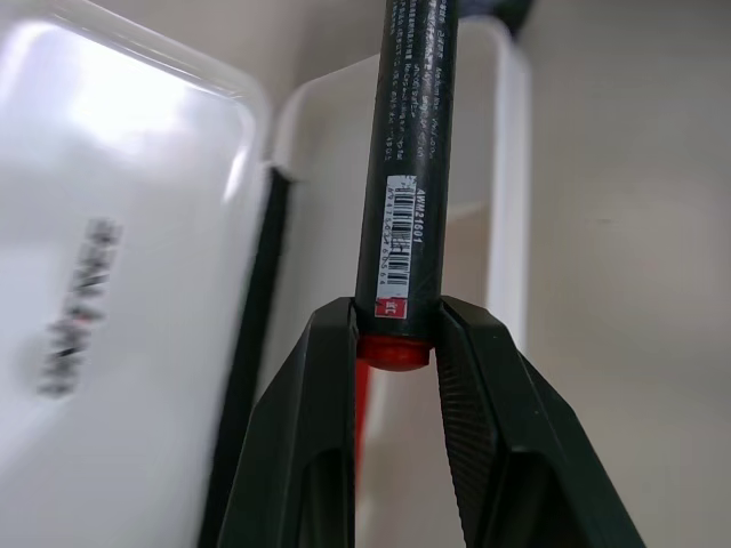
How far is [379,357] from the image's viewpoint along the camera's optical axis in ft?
0.308

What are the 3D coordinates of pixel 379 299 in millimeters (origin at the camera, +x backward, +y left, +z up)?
(-93, -3, -5)

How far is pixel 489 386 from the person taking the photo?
66mm

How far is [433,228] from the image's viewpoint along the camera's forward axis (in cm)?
9.8

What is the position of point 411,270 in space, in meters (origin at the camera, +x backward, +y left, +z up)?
(-0.094, -0.010, 0.001)

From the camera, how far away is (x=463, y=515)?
0.075 metres

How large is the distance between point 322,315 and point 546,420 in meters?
0.043

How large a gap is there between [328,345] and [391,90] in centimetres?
6.3

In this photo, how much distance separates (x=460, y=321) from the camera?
0.278 ft

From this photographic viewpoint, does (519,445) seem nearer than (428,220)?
Yes

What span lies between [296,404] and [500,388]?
3.0 centimetres

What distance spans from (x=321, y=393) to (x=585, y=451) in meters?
0.037

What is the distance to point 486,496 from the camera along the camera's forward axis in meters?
0.064

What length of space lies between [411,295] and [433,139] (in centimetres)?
3.6

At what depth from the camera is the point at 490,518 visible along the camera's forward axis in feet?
0.213

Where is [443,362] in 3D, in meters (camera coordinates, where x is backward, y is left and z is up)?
(-0.092, -0.016, -0.018)

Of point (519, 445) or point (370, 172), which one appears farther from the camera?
point (370, 172)

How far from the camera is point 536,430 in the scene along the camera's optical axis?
0.061 m

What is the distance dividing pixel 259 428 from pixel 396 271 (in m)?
0.044

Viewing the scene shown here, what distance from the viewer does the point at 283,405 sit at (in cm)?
6.6
